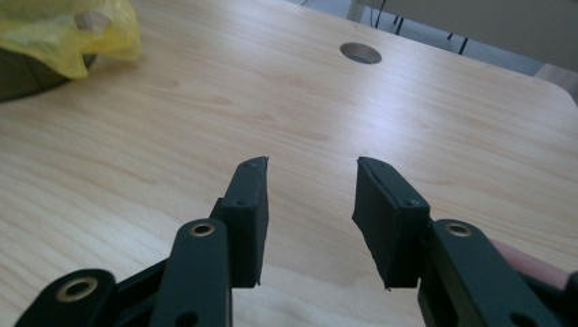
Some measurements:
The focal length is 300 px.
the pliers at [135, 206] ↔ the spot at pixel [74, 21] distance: can't see any pliers
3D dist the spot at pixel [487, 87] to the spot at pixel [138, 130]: 361 mm
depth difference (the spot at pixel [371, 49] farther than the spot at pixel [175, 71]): 91 mm
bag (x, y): [64, 30]
